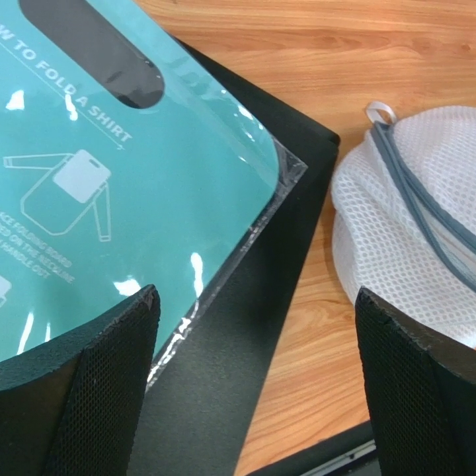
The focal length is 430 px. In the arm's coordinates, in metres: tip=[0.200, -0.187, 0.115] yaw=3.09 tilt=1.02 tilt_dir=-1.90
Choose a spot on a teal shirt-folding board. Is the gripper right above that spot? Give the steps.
Teal shirt-folding board: pixel (28, 179)
Spot straight below the gripper: (185, 289)
Gap right in the picture ~ -0.081 m
Gap up in the picture ~ 0.054 m
Picture right, in the arm's axes = (cos(yaw), sin(yaw)) = (cos(3.09), sin(3.09)) = (-0.999, 0.052)
Picture up, in the arm's axes = (-sin(yaw), cos(yaw)) = (-0.052, -0.999)
Move = gap right * picture right + gap up * picture up = -0.081 * (-0.999, 0.052) + 0.054 * (-0.052, -0.999) = (0.078, -0.058) m
Target = tip + move = (0.200, -0.187) + (0.078, -0.058) = (0.278, -0.245) m
Length of the move = sqrt(0.078**2 + (-0.058)**2) = 0.097 m
Lined up (within 0.02 m)? 0.097 >= 0.02, so no
